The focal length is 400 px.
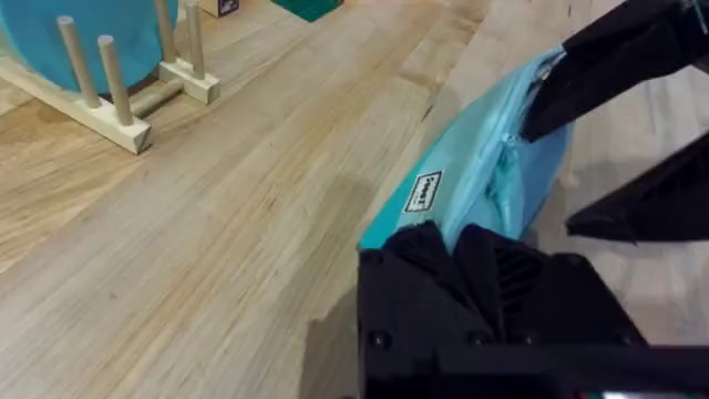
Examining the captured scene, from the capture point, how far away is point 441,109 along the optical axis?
369 mm

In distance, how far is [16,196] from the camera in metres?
0.22

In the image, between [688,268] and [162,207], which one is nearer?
[162,207]

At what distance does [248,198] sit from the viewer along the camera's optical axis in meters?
0.26

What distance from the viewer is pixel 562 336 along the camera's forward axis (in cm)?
10.8

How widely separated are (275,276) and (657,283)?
0.28 metres

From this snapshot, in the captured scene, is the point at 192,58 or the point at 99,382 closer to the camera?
the point at 99,382

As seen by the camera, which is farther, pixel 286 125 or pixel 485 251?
pixel 286 125

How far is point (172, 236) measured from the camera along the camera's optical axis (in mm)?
231

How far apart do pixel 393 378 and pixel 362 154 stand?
22.0 cm

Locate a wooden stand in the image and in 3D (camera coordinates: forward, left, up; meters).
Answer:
[76, 44], at (0.221, 0.151, 0.087)

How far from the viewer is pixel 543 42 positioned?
0.51 meters

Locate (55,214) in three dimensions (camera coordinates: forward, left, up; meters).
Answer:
(0.222, 0.163, -0.006)

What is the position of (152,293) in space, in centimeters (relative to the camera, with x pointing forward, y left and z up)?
(20.9, 10.3, -4.6)

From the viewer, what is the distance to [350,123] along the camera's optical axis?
32.7cm

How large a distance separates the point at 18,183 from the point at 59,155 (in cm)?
2.7

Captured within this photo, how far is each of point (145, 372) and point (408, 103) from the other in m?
0.28

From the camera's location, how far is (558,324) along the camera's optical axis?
11.2 cm
